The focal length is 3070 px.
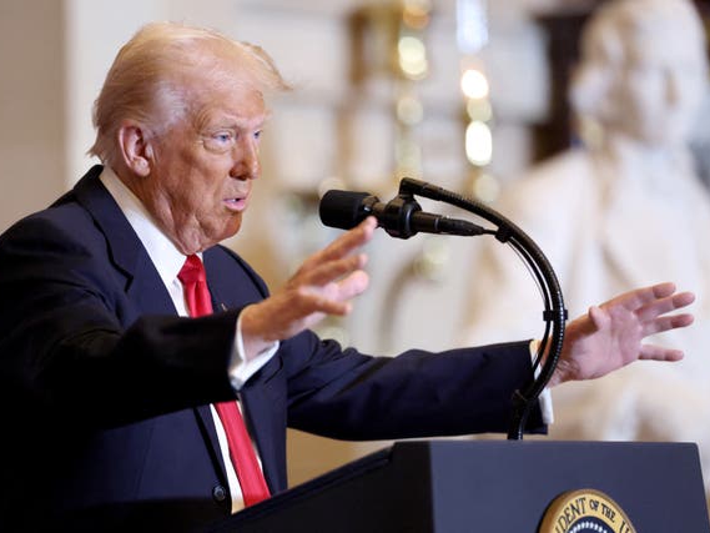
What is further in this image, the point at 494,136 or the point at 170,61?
the point at 494,136

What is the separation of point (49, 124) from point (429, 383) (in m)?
3.80

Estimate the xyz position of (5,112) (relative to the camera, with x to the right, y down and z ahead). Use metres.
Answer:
(-1.03, -0.45, 9.07)

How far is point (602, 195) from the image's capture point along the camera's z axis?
33.6ft

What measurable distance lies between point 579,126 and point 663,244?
1172 millimetres

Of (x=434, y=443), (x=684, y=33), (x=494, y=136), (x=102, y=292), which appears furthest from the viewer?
(x=494, y=136)

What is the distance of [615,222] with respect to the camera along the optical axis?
33.1 feet

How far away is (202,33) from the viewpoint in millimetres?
5085

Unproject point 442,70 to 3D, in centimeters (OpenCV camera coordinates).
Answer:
(34, -76, 1189)

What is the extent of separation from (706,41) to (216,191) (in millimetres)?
7738

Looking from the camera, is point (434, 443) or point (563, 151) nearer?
point (434, 443)

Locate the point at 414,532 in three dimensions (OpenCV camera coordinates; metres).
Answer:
(0.07, 0.33, 3.84)

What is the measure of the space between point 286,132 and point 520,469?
7.09 metres

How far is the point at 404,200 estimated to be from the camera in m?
4.44

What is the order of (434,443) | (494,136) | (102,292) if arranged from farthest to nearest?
(494,136) > (102,292) > (434,443)

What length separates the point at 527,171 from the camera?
40.3 ft

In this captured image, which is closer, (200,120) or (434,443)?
(434,443)

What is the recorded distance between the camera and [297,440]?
1071cm

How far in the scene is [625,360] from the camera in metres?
5.01

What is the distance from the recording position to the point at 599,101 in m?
10.4

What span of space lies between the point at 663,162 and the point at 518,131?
6.46ft

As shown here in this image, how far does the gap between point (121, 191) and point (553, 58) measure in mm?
7476

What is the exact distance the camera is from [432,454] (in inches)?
151
